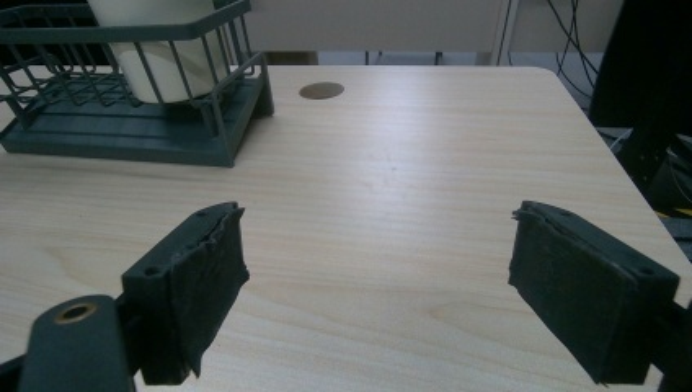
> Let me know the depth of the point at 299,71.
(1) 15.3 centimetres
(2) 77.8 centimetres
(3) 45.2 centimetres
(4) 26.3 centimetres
3
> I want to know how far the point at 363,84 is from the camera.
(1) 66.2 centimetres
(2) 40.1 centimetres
2
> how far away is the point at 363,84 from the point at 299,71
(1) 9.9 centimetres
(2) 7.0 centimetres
1
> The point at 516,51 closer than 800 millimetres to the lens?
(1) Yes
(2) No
2
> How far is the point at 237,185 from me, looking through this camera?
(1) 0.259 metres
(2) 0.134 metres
1
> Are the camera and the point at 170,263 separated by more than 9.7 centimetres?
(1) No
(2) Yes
1
